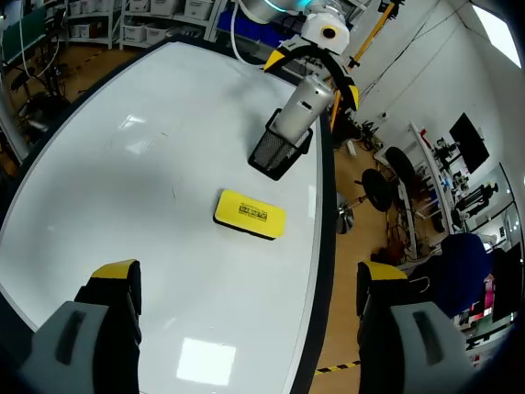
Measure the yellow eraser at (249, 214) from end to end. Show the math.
Physical span ≈ 10.9 cm
Edge pixels: (217, 204), (283, 226)
Span in the image = sqrt((283 - 217)^2 + (226 - 204)^2) = 70 px
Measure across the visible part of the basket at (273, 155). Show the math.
Physical span ≈ 6.9 cm
Edge pixels: (263, 136), (298, 158)
Span in the image = sqrt((298 - 263)^2 + (158 - 136)^2) = 41 px
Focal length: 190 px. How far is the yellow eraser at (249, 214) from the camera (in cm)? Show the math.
Distance from the camera = focal length * physical span / span in the image = 190 * 10.9 / 70 = 29.6 cm
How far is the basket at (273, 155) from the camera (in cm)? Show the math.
Distance from the camera = focal length * physical span / span in the image = 190 * 6.9 / 41 = 32.0 cm
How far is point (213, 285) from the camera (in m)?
0.242
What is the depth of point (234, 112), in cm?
43.3
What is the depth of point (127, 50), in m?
1.633
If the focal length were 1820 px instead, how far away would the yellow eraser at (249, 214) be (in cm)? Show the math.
Distance from the camera = focal length * physical span / span in the image = 1820 * 10.9 / 70 = 283.4 cm
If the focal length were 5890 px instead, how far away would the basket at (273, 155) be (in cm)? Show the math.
Distance from the camera = focal length * physical span / span in the image = 5890 * 6.9 / 41 = 991.2 cm
